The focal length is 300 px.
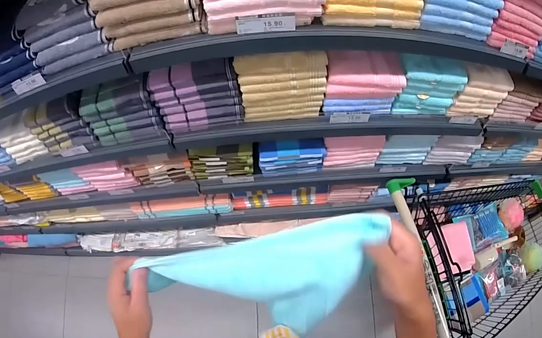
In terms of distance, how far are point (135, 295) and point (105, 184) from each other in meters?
0.763

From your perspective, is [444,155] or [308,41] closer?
[308,41]

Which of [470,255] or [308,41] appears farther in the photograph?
[470,255]

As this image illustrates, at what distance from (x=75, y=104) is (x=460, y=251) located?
4.320ft

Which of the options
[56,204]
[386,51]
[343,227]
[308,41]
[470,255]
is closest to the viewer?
[343,227]

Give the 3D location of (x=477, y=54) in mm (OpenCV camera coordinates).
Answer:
(584, -340, 638)

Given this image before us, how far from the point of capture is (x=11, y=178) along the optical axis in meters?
0.815

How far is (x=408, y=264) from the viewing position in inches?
10.11

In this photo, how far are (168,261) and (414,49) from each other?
683mm

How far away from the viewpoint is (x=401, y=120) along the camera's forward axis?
77.2cm

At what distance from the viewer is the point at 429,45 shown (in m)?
0.615

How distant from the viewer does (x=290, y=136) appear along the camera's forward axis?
2.720ft

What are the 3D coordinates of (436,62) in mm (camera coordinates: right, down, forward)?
(410, -272, 612)

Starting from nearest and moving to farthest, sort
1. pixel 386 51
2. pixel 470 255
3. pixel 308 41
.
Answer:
pixel 308 41 < pixel 386 51 < pixel 470 255

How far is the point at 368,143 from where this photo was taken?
86.2 centimetres

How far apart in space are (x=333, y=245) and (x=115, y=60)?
517mm

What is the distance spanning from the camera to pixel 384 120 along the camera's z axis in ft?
2.479

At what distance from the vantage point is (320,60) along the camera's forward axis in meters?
0.574

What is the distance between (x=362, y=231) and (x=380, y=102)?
1.780ft

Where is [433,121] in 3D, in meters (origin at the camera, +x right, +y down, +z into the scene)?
(0.480, -0.151, 0.776)

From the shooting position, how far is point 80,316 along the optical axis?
1458mm

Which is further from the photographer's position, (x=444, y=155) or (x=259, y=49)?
(x=444, y=155)

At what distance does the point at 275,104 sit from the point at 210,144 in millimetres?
234
